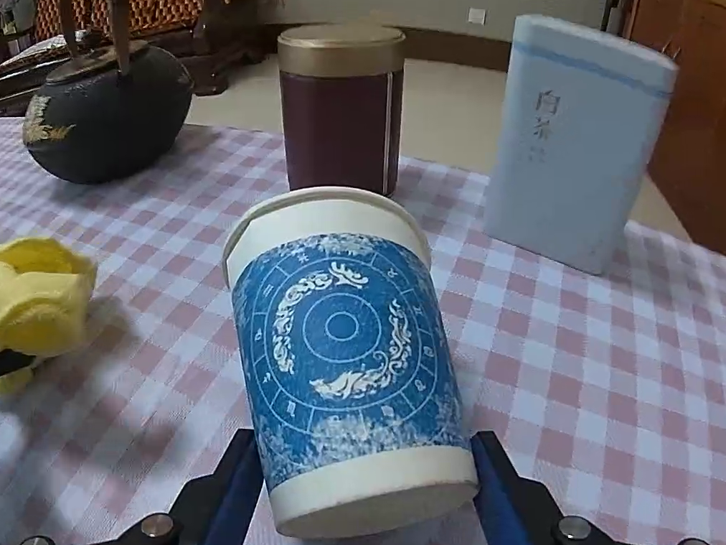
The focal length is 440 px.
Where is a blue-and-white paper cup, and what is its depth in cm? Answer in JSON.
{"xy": [345, 348], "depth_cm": 9.7}
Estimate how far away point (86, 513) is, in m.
0.129
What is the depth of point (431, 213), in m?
0.252
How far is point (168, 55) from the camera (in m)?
0.270
